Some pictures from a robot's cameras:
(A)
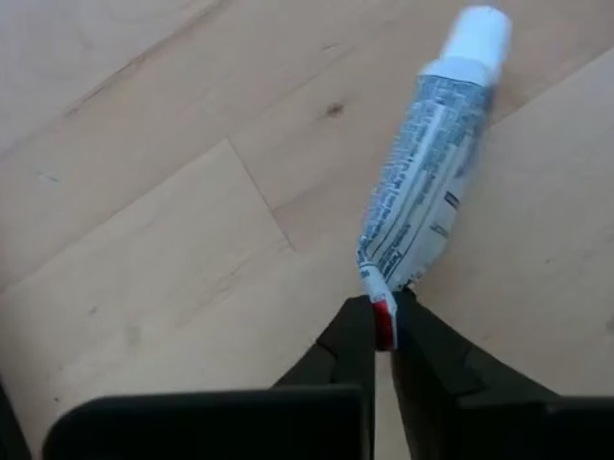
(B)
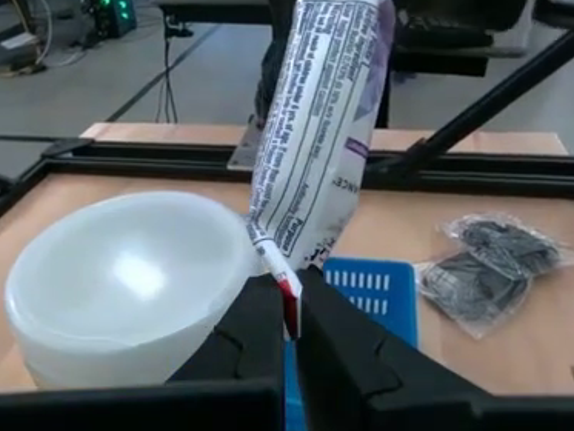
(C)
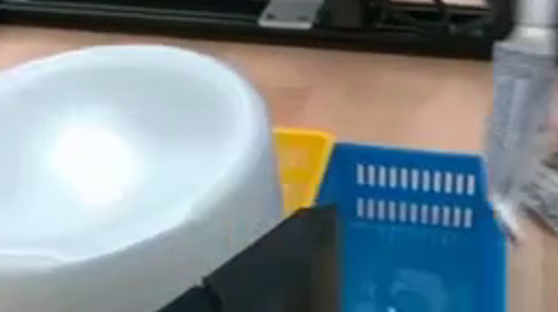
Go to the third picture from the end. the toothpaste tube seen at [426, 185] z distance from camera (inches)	4
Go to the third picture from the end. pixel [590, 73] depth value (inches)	5
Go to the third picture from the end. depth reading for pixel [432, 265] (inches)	5
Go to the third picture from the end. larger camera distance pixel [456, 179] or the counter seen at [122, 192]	counter seen at [122, 192]
